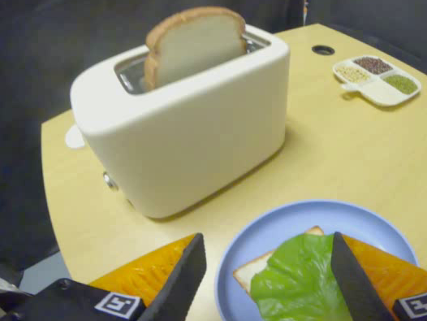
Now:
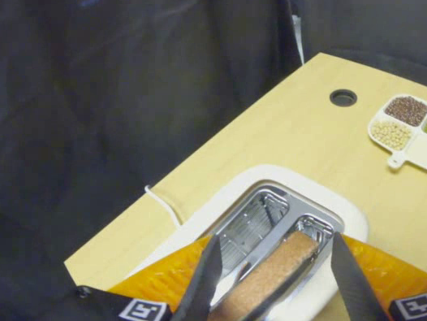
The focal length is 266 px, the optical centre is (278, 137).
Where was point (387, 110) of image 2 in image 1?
[355, 60]
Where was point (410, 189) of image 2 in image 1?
[356, 113]
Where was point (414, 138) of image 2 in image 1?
[371, 81]
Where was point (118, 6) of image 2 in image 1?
out of view
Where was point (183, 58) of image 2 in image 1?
[205, 0]
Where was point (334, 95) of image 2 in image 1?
[316, 47]
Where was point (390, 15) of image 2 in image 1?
[383, 1]
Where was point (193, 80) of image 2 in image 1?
hidden
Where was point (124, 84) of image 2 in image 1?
[152, 7]
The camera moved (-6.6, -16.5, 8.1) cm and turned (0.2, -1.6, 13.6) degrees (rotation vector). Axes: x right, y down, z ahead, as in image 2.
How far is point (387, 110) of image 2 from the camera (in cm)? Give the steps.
Match in image 1: (355, 60)
Lens distortion: too large to triangulate
Depth by eye ≈ 45.1 cm
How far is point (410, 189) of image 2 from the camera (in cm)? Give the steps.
Match in image 1: (356, 113)
Lens distortion: too large to triangulate
Depth by eye ≈ 35.3 cm
